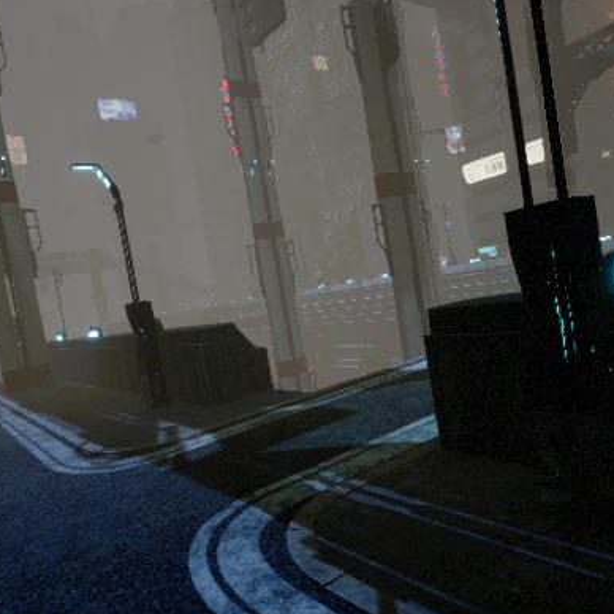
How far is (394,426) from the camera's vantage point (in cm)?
883

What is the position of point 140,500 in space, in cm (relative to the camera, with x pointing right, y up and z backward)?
(-241, -279, -691)

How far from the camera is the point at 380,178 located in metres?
24.4

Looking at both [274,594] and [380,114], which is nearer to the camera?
[274,594]

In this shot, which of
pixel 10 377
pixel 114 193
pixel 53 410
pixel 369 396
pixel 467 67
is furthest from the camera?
pixel 467 67

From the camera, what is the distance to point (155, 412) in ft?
42.7

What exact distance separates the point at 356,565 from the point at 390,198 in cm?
2124

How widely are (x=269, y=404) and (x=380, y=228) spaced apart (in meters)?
70.7

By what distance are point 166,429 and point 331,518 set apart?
6.24 m

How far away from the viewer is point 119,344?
1736 centimetres

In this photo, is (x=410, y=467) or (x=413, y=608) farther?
(x=410, y=467)

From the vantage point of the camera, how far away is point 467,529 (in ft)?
16.8

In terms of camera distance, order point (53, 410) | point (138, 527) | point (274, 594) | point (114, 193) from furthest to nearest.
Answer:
1. point (53, 410)
2. point (114, 193)
3. point (138, 527)
4. point (274, 594)

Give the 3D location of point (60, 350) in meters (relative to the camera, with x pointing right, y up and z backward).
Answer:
(-12.24, -2.18, -23.65)

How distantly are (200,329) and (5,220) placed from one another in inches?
638

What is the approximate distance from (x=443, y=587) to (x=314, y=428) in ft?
17.3

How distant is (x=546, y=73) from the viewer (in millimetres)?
5093

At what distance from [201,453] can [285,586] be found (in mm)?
4617

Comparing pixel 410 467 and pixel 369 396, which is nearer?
pixel 410 467

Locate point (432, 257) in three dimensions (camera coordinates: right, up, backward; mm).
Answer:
(9947, 3959, -43281)

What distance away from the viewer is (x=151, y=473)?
8021 mm

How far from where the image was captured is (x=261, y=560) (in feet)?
16.2

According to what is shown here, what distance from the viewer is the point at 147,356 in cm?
1344
